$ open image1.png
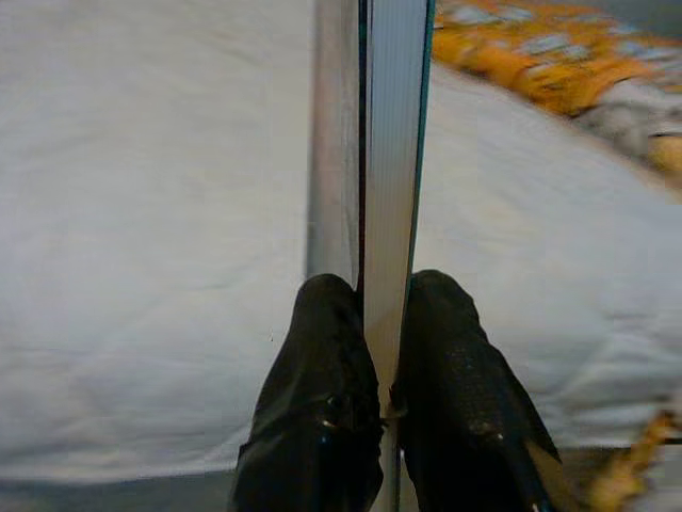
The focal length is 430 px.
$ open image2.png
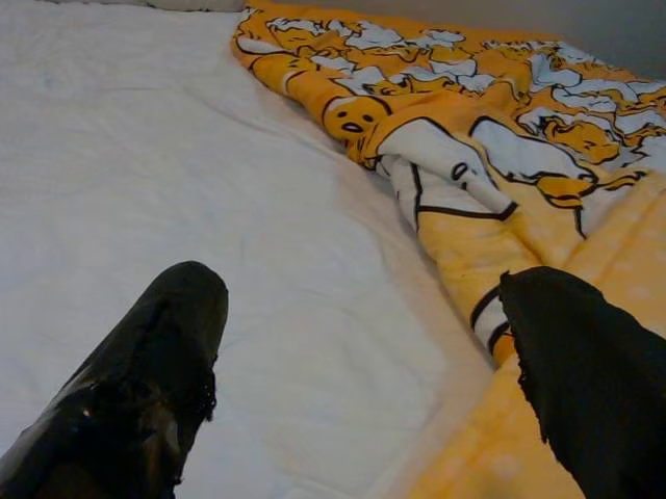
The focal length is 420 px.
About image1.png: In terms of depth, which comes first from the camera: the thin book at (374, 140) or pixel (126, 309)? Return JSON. {"result": "thin book at (374, 140)"}
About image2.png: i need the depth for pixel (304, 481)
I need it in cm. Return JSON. {"result_cm": 23.7}
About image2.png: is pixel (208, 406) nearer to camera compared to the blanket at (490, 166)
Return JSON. {"result": true}
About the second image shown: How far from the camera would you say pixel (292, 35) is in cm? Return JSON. {"result_cm": 90.7}
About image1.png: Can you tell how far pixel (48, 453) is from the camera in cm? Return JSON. {"result_cm": 29.8}
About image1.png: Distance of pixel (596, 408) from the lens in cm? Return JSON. {"result_cm": 40.8}
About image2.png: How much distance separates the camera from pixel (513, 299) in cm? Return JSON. {"result_cm": 10.1}
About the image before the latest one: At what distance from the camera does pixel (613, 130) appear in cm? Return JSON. {"result_cm": 64.0}
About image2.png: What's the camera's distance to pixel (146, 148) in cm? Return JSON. {"result_cm": 49.6}
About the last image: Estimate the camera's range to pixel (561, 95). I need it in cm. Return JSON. {"result_cm": 78.7}
